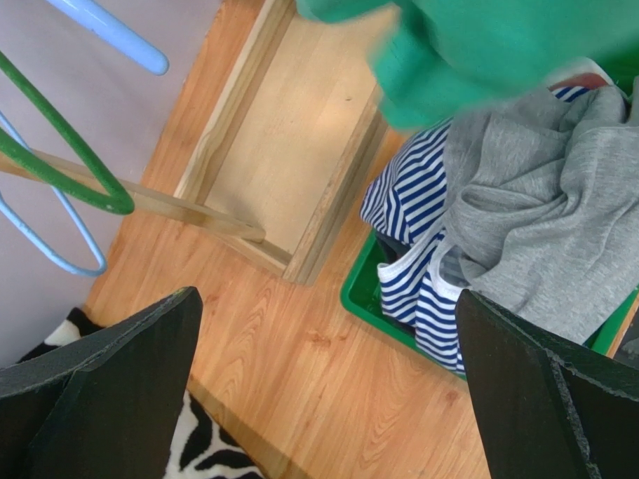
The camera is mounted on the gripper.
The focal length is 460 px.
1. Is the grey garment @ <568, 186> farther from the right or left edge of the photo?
left
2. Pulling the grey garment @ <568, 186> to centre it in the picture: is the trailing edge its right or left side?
right
